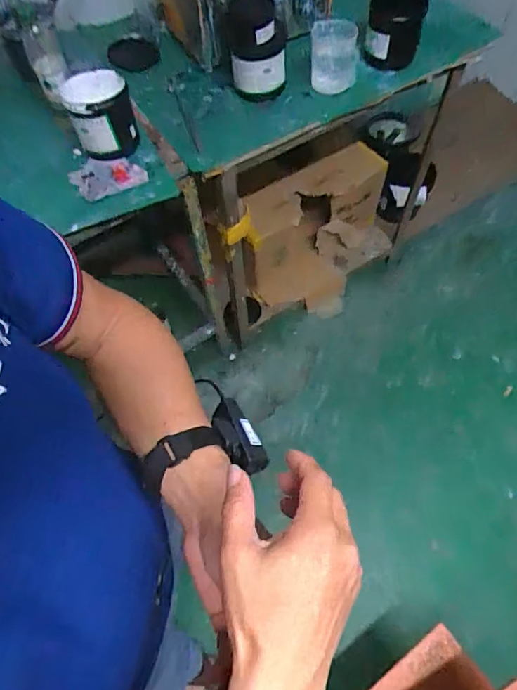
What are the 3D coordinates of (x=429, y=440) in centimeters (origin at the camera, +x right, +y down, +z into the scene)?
(58.0, 32.5, 156.0)

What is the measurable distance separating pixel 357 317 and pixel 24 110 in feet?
4.051

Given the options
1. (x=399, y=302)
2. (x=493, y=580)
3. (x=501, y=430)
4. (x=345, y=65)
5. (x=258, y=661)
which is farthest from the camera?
(x=399, y=302)

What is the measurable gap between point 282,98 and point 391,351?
38.04 inches

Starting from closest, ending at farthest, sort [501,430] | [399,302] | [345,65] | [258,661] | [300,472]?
[258,661], [300,472], [345,65], [501,430], [399,302]

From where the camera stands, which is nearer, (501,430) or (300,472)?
(300,472)

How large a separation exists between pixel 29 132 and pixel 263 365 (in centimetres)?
97.6

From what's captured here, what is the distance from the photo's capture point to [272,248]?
4.864 feet

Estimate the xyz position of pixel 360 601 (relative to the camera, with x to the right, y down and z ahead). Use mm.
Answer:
(278, 696, 1249)

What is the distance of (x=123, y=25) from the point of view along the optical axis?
1.154m

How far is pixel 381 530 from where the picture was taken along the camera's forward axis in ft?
4.474

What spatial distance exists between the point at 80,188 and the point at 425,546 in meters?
1.320

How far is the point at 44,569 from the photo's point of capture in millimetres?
307

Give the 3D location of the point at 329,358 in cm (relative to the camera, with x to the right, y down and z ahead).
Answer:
(25.6, 4.9, 165.3)

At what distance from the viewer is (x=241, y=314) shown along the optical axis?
1483mm

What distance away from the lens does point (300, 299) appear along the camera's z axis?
1.713m

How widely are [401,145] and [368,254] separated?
48.6cm

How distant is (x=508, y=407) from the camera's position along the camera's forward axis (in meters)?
1.579

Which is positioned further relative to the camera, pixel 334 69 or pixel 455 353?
pixel 455 353

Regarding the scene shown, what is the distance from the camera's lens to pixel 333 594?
10.46 inches

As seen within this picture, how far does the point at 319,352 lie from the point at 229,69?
941mm

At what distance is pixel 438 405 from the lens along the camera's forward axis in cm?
160.8

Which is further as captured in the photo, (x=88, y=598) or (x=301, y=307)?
(x=301, y=307)
